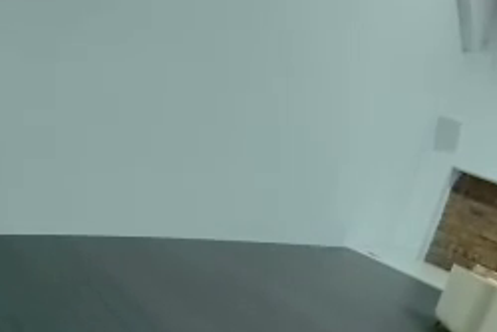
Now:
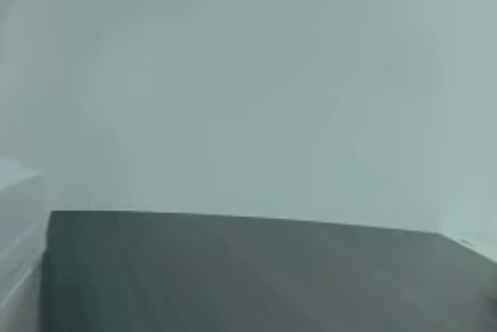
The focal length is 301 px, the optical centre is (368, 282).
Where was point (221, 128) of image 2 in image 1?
[102, 131]
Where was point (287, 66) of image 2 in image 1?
[182, 63]
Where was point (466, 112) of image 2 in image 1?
[370, 124]
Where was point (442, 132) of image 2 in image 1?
[347, 143]
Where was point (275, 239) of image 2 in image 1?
[165, 262]
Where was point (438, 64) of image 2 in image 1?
[344, 74]
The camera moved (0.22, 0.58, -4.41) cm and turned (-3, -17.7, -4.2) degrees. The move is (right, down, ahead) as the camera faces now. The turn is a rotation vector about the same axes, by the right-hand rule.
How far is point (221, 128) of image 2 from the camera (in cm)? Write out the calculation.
In image 1: (102, 131)
Lens distortion: too large to triangulate
Estimated depth ≈ 41.4 cm
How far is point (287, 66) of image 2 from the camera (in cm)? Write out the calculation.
In image 1: (182, 63)
Lens distortion: too large to triangulate
Estimated depth ≈ 43.1 cm
